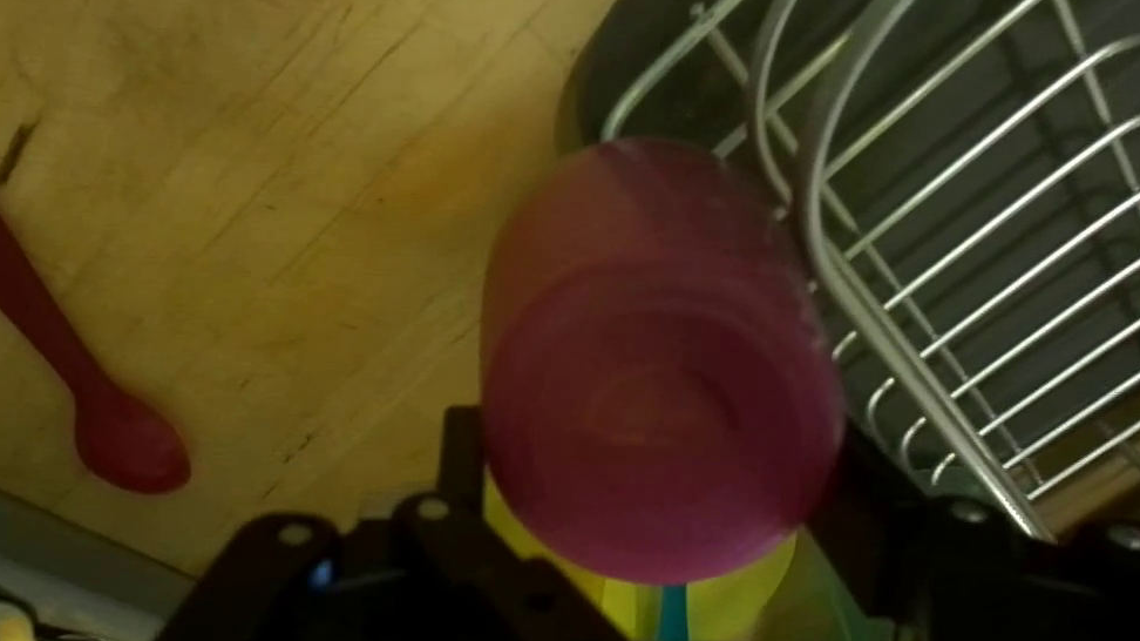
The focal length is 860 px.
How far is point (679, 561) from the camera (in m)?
0.15
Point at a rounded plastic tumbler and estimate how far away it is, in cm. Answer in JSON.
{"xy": [657, 396], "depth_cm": 14.0}
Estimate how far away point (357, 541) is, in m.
0.12
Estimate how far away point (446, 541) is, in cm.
11.4
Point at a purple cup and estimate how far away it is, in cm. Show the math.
Position in the image: (657, 349)
Opposite edges: (485, 422), (813, 305)
Size in pixels = sqrt((813 - 485)^2 + (422 - 305)^2) = 348 px
Actual size: about 5.7 cm
Depth = focal length * actual size / size in pixels = 860 * 5.7 / 348 = 14.1 cm
